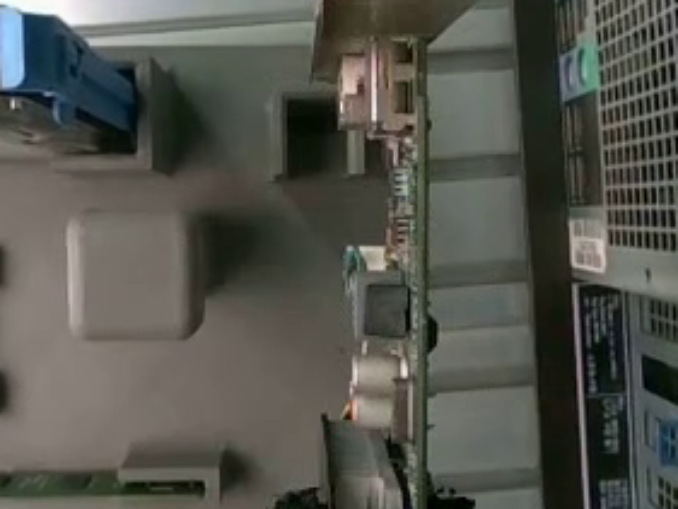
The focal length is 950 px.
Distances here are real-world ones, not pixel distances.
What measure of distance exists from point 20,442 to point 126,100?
0.455 feet

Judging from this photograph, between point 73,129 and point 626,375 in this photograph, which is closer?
point 73,129

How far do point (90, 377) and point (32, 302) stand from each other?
0.035m

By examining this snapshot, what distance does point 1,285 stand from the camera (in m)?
0.347

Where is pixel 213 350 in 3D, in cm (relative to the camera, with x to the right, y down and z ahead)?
(-4.7, 3.6, 35.2)

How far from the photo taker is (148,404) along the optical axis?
1.152 feet

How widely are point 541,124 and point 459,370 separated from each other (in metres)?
0.096

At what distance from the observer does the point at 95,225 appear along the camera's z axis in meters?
0.209

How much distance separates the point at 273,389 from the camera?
35.3 cm

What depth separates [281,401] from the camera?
1.161 ft

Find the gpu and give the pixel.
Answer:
(394, 271)

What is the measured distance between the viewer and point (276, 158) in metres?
0.308

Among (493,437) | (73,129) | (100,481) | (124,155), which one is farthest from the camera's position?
(493,437)

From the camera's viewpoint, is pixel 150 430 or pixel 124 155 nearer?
pixel 124 155

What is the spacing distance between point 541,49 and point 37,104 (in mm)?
191

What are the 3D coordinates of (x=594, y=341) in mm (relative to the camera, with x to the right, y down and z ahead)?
(92, 31, 344)

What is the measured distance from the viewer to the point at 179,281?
0.210 m

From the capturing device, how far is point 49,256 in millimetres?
348
